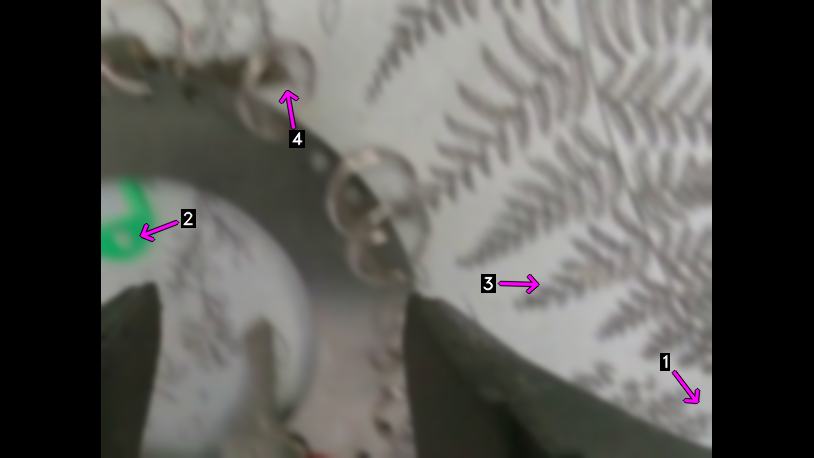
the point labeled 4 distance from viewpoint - 186mm
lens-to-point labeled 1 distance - 205mm
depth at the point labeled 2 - 200mm
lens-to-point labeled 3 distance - 198mm
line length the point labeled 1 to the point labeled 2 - 146mm
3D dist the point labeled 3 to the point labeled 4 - 77mm
